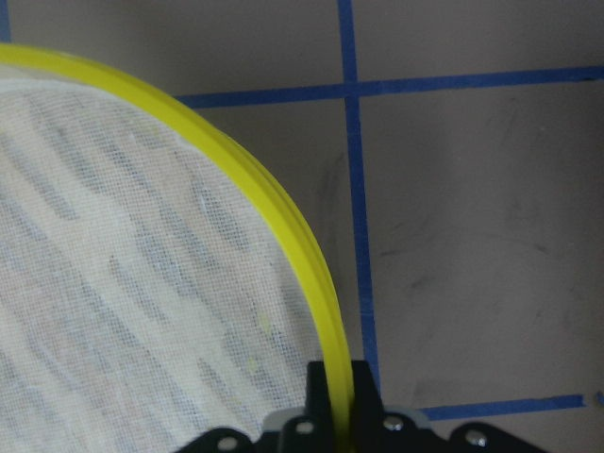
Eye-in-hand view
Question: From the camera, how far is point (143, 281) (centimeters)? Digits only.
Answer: 17.1

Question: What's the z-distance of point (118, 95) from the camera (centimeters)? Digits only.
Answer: 12.6

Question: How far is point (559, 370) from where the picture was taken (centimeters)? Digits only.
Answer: 31.9

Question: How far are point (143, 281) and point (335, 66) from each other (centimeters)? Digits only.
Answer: 21.0

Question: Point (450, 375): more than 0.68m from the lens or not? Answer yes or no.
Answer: no

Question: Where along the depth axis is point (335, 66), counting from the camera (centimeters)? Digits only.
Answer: 30.9

